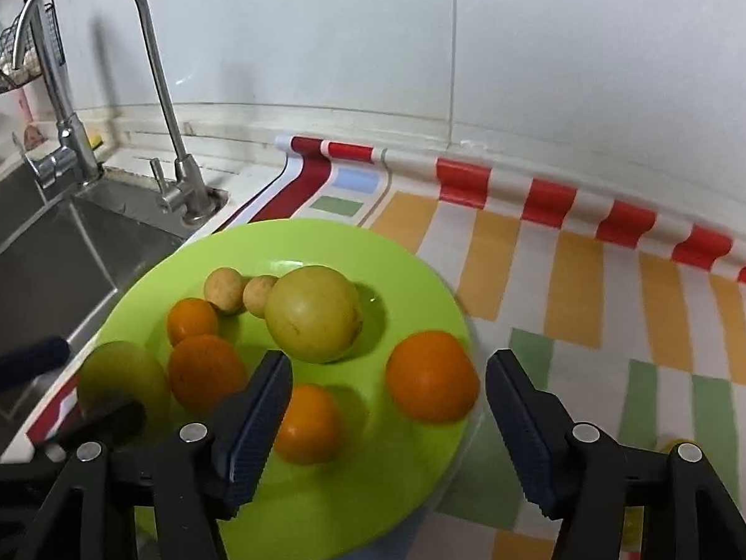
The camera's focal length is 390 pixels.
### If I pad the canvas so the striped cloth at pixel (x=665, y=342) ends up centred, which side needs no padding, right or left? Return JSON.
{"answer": "left"}

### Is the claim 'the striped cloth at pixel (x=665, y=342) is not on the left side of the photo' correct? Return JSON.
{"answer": "yes"}

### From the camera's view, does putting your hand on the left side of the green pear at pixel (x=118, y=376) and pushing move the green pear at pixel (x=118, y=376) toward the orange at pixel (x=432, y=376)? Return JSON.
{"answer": "yes"}

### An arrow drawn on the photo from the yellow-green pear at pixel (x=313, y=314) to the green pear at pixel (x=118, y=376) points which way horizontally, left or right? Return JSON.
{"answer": "left"}

